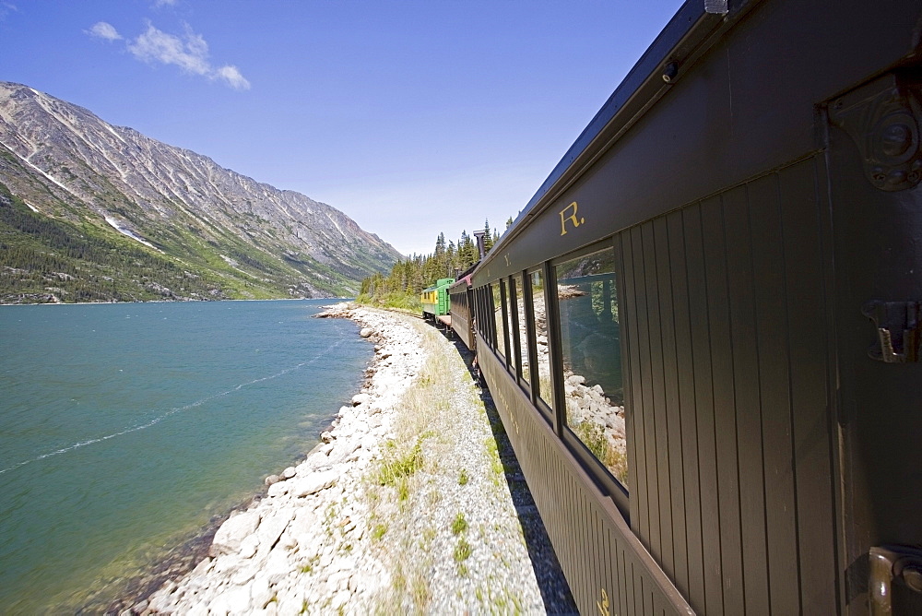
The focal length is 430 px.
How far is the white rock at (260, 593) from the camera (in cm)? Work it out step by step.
Opposite edges: (262, 577), (262, 608)
Real size ≈ 33.3 cm
Size in pixels = 608 - 577 = 31 px
Distance from the camera = focal length * real size / size in pixels = 430 * 33.3 / 31 = 461.9 cm
